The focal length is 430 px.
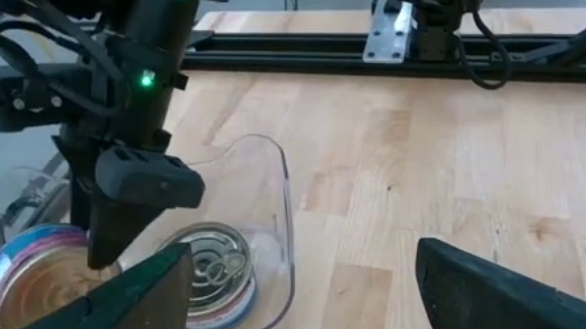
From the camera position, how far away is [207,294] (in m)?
0.34

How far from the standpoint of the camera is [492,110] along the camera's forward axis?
484 millimetres

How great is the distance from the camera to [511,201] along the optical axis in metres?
0.39

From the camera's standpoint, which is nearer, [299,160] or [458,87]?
[299,160]

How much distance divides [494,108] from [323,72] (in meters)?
0.21

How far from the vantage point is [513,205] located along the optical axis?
392 millimetres

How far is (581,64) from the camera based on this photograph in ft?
1.62

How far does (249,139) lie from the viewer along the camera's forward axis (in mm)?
499

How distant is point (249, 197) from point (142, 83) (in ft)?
0.66

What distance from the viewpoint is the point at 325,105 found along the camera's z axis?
526 mm

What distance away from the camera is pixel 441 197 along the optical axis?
1.334 ft

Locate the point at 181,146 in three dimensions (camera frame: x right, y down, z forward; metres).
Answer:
(-0.135, -0.022, 0.506)

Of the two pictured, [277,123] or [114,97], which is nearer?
[114,97]

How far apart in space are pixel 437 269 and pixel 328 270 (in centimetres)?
27.6

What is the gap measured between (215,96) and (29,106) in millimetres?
351

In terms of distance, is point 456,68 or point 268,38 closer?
point 456,68

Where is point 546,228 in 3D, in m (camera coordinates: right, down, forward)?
(0.213, 0.055, 0.370)

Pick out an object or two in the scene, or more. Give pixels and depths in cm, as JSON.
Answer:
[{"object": "pull-tab lid", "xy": [214, 273], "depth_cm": 34.9}]
